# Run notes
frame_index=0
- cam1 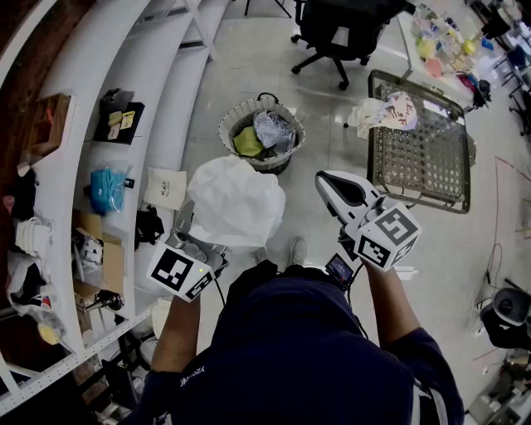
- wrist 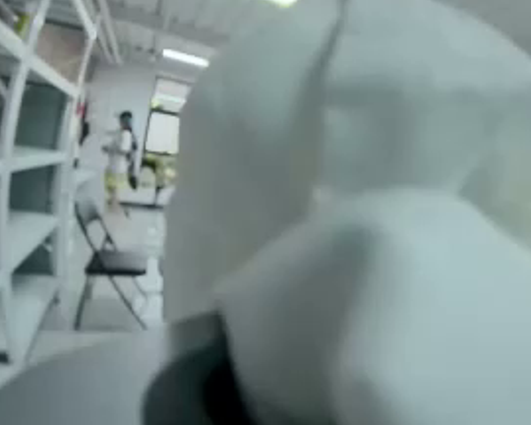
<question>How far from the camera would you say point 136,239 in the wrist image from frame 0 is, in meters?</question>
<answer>3.80</answer>
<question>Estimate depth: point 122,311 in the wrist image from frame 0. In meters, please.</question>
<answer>2.15</answer>
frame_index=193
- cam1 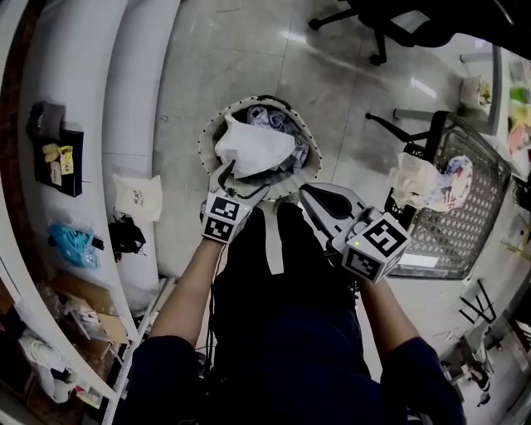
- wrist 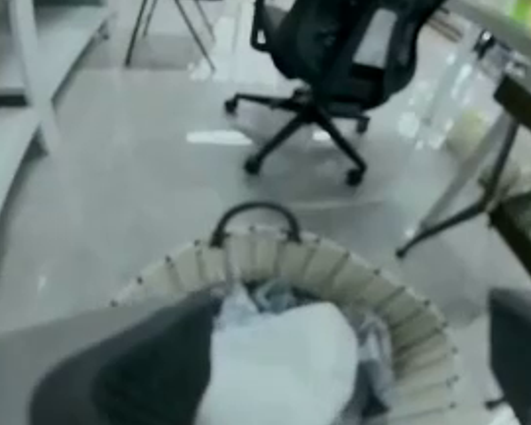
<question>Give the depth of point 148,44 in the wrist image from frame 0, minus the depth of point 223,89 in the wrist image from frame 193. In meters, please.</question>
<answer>3.38</answer>
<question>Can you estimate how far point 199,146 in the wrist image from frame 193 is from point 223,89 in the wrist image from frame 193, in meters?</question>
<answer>0.44</answer>
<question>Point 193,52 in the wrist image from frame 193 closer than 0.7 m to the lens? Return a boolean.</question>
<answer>False</answer>
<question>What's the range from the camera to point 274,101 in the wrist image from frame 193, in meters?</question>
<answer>1.14</answer>
